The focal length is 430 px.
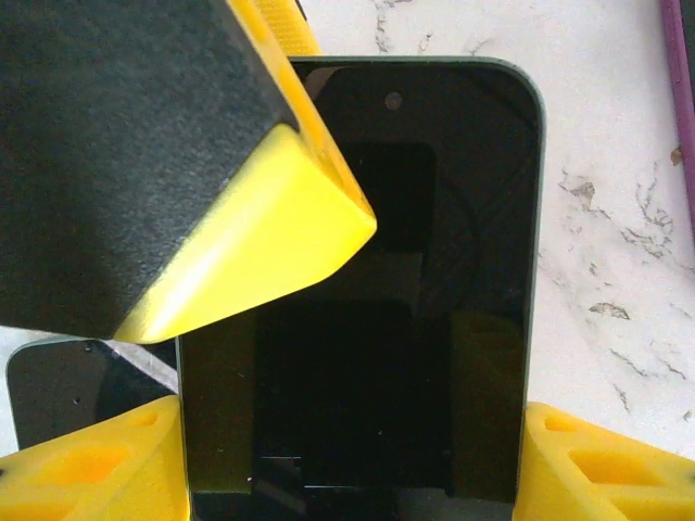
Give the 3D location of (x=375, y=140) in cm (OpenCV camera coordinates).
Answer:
(0.5, -2.3, 7.8)

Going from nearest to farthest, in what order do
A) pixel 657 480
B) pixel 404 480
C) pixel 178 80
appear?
pixel 178 80 < pixel 657 480 < pixel 404 480

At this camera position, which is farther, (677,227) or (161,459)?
(677,227)

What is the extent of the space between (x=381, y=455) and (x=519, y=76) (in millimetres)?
77

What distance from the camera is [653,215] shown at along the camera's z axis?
15.5 centimetres

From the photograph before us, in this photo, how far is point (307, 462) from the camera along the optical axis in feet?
0.286

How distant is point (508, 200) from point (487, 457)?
0.051m

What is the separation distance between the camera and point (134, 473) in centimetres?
6.7

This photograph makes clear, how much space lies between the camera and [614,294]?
0.157 m

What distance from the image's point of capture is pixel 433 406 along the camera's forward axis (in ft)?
0.277

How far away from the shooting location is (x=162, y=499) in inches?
3.07

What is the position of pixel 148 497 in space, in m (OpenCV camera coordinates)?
(-0.034, 0.040, 0.072)

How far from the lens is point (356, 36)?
15.5cm

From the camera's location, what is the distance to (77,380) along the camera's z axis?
154mm

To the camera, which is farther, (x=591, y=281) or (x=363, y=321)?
(x=591, y=281)

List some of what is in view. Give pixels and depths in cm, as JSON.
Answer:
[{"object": "dark-screened phone", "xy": [434, 271], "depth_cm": 8.1}]

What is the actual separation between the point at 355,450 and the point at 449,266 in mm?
42

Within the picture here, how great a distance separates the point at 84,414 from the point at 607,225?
0.668ft
